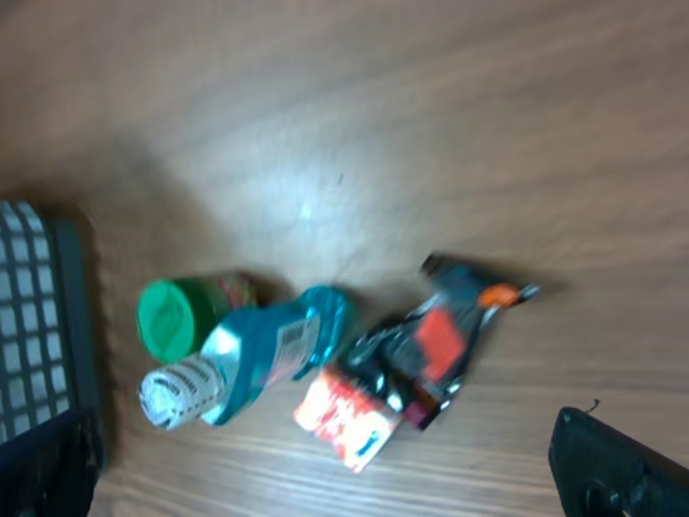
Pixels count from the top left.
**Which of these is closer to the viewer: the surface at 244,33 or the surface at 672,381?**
the surface at 672,381

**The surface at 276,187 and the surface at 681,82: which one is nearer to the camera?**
the surface at 681,82

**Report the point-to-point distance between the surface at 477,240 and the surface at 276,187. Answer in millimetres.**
approximately 174 mm

